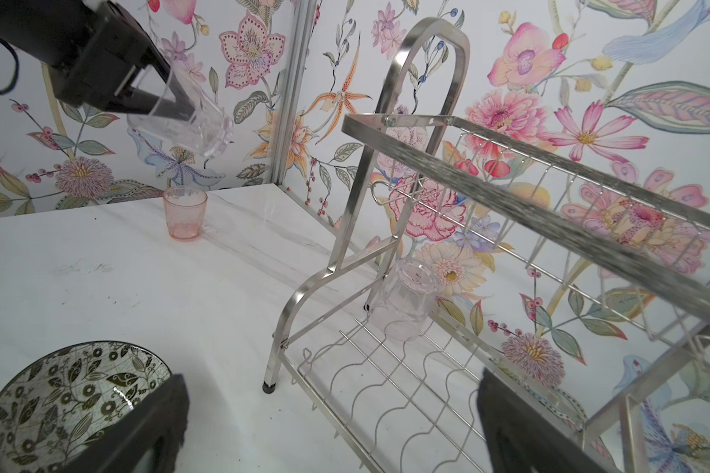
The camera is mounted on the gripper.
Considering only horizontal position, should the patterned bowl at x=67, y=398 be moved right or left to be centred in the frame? right
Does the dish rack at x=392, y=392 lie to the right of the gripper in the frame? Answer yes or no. yes
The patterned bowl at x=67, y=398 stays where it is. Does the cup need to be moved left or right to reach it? left
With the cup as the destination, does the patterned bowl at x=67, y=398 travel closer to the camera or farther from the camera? farther
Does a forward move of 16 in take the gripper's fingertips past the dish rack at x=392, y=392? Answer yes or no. yes
